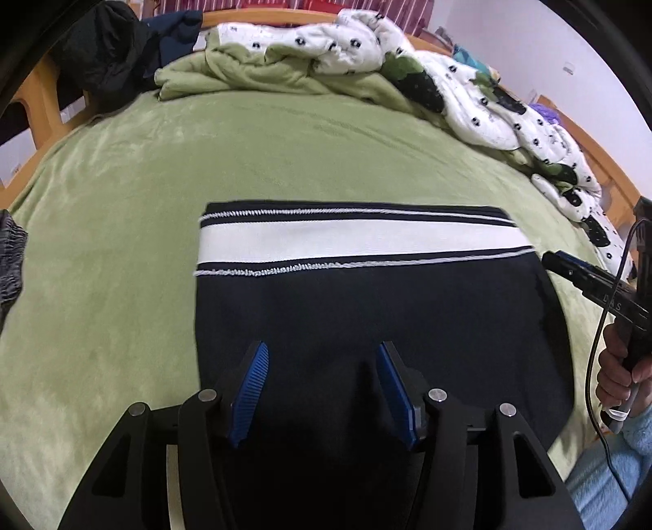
the point at (265, 191) z distance from camera	25.4 centimetres
camera distance the point at (439, 138) minus the folded pants at (367, 310)	33.1 centimetres
depth of the rumpled white quilt at (481, 106)	47.0 centimetres
the point at (457, 387) distance from lens	13.2 centimetres
